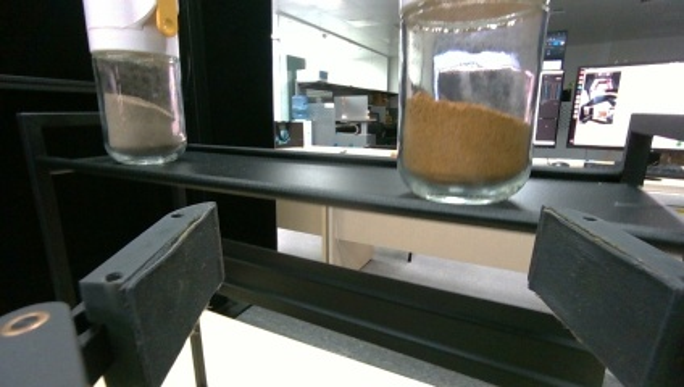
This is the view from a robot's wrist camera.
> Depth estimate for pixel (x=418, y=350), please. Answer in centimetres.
21.4 cm
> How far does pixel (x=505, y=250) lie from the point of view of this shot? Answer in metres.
1.281 m
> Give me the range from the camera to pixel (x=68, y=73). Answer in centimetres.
100.1 cm
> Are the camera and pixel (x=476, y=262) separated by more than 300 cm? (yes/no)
no
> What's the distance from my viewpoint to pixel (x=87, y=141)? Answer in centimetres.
103.0 cm
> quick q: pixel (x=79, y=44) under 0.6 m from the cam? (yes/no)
no
